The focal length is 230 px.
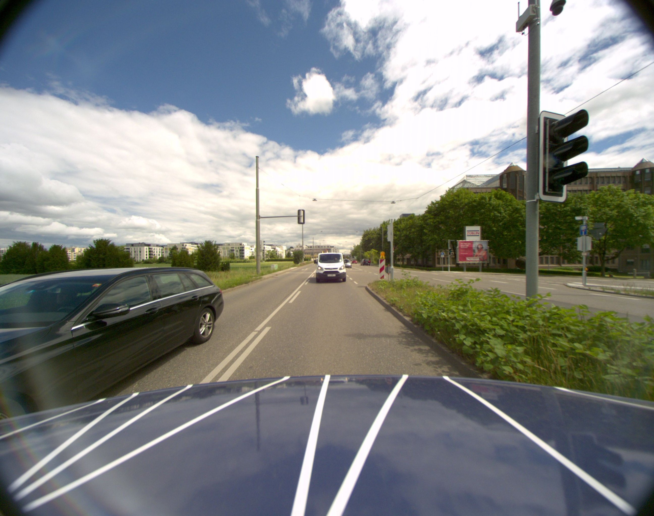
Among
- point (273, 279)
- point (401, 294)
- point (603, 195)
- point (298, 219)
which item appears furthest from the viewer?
point (603, 195)

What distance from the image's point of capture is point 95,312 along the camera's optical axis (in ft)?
8.49

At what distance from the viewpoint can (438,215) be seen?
44.4m

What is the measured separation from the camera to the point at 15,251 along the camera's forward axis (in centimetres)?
3424

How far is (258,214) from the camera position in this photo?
20.6m

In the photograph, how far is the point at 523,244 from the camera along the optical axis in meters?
30.8

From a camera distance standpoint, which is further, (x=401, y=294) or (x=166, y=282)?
(x=401, y=294)

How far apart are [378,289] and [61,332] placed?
902 cm

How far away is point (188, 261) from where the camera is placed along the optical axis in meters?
33.7

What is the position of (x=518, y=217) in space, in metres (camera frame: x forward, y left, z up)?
(30.61, -25.39, 5.74)

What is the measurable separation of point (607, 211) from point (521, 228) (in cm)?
980

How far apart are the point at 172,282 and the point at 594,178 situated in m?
83.7

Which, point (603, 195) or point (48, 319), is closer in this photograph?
point (48, 319)

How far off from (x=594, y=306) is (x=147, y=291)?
12.1 m

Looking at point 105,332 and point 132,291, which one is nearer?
point 105,332

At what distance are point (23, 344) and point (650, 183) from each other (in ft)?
299

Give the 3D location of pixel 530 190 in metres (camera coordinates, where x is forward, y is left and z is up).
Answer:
(3.84, -3.39, 1.18)

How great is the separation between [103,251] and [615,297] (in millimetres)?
51136

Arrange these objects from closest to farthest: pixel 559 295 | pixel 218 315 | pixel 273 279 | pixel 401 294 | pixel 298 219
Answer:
pixel 218 315
pixel 401 294
pixel 559 295
pixel 273 279
pixel 298 219

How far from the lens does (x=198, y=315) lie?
4.22 meters

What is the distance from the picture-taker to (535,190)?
3.82 m

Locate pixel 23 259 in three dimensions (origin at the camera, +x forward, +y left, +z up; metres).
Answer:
(34.36, 45.57, 0.09)

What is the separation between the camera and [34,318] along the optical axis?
3.01 metres
